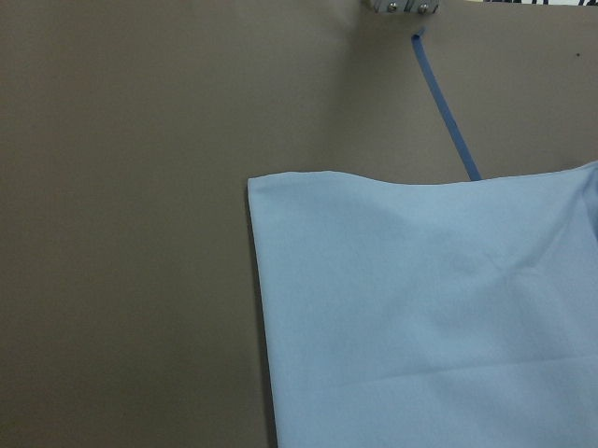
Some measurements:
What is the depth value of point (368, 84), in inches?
14.4
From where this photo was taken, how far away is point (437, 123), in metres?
0.361
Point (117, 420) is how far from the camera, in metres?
0.221
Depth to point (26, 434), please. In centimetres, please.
21.1
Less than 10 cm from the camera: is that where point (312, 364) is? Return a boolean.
False
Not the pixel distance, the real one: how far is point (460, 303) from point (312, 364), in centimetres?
10.8
